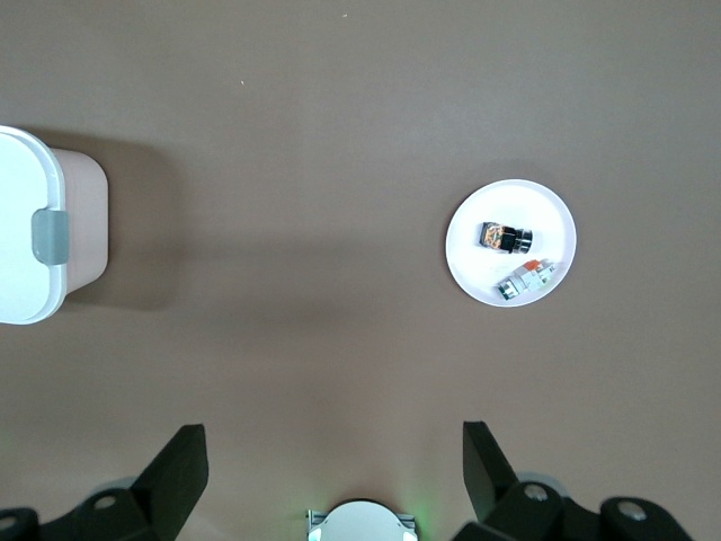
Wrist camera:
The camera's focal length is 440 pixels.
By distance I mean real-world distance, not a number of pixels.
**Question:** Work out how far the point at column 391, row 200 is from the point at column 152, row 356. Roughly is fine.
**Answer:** It's about 461 mm.

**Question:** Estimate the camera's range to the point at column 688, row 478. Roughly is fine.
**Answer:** Around 705 mm.

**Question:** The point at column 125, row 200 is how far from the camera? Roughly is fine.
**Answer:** Looks like 655 mm.

